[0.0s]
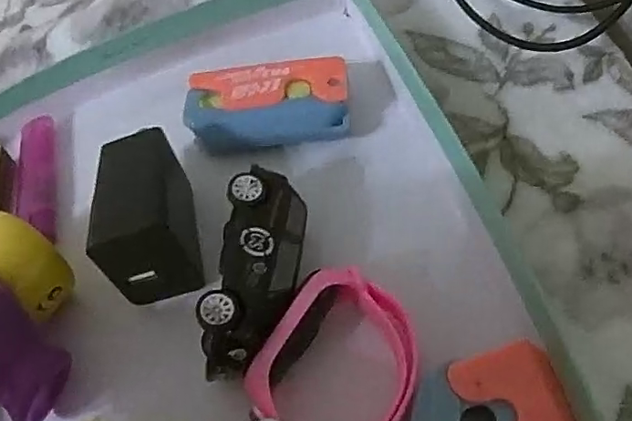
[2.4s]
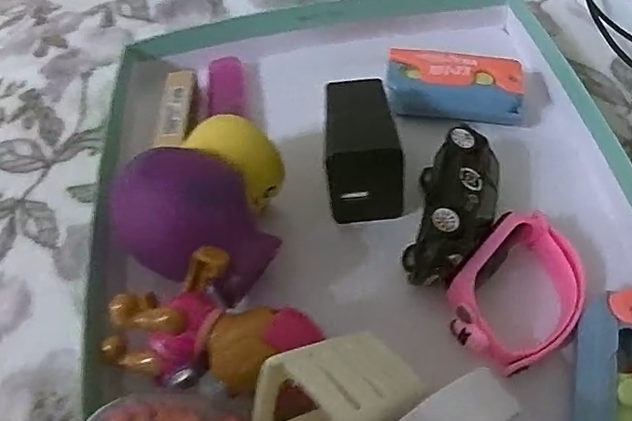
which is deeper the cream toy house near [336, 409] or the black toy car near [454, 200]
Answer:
black toy car
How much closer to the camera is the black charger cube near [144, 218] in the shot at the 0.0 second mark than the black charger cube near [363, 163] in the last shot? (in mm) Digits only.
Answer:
45
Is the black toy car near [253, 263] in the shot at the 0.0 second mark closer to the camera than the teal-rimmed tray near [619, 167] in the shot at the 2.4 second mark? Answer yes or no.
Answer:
yes
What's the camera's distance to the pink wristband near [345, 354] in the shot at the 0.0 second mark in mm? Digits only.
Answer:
184
